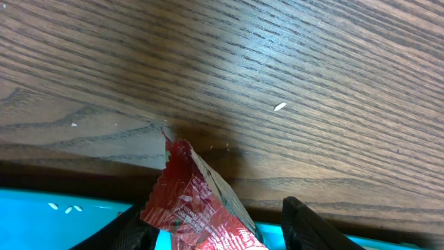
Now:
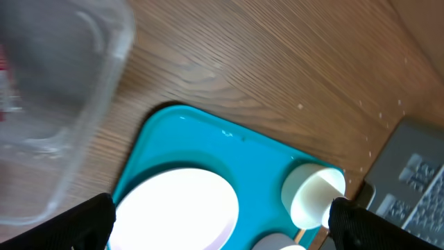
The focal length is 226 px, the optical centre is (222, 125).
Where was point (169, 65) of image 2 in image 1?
out of view
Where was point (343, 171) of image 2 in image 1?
out of view
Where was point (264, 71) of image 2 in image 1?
[118, 24]
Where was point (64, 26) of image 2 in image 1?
out of view
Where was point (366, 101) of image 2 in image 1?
out of view
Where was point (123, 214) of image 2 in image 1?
out of view
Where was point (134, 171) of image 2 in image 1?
out of view
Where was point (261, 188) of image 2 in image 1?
out of view
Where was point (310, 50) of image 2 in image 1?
out of view
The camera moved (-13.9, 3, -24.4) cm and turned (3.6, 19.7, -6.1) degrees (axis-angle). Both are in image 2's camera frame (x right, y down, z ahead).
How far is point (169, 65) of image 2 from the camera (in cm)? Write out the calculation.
In image 1: out of view, so can't triangulate
Depth: about 27.7 cm
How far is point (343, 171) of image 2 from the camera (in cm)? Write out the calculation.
In image 1: out of view, so can't triangulate
Depth: about 47.5 cm
